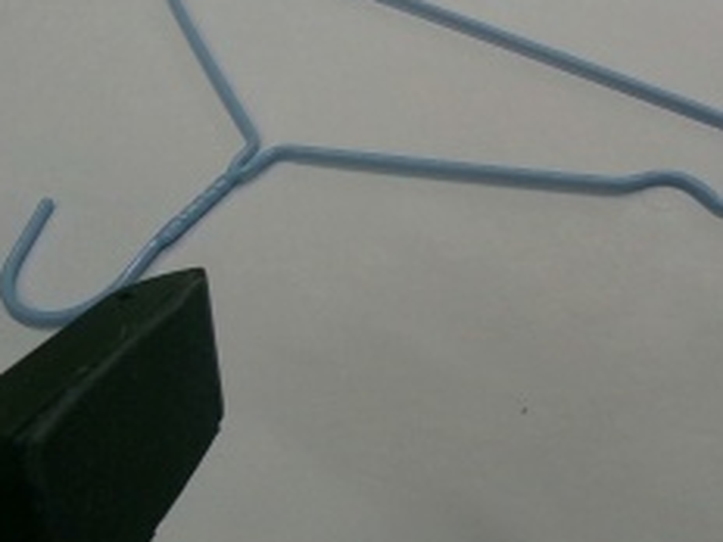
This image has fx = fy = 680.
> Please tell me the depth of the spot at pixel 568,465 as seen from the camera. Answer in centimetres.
Approximately 17.5 cm.
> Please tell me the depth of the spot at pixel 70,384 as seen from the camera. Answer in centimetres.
Approximately 6.9 cm.
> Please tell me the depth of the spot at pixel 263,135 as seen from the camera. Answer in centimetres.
Approximately 27.3 cm.
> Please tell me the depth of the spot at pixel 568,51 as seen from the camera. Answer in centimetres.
Approximately 26.9 cm.
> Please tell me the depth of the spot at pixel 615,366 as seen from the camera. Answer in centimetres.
Approximately 18.7 cm.
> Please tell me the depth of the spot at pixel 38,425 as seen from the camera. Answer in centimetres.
Approximately 6.4 cm.
